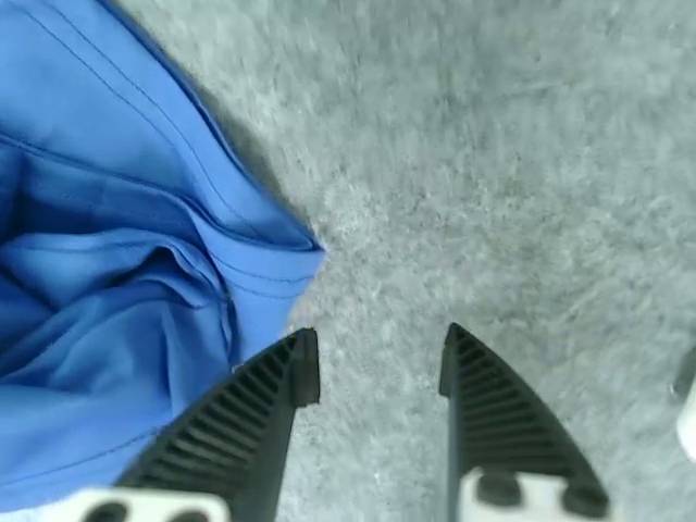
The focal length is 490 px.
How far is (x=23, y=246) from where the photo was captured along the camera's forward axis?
147mm

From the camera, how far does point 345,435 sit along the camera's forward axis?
0.22 meters

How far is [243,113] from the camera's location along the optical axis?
0.553ft

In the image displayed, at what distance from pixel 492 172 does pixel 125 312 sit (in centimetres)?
13.1

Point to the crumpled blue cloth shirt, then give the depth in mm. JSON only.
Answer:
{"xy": [99, 273], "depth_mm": 151}

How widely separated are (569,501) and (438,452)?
164 millimetres

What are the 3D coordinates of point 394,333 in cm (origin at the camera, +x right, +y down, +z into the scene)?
(2.0, 2.9, 20.2)

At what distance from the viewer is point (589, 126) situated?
171 mm

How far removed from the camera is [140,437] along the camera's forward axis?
0.16 meters

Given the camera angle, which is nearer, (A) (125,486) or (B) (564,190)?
(A) (125,486)

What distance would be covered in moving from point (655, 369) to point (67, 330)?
22.5 centimetres

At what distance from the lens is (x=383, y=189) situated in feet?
0.59

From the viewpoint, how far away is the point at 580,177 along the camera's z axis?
0.584 ft

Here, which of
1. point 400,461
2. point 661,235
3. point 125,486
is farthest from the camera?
point 400,461

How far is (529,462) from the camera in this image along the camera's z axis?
0.08 meters

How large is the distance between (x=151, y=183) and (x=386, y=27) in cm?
9.5

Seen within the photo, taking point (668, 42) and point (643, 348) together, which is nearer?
point (668, 42)

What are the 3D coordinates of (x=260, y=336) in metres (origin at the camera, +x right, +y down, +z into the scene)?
(-0.032, 0.028, 0.184)
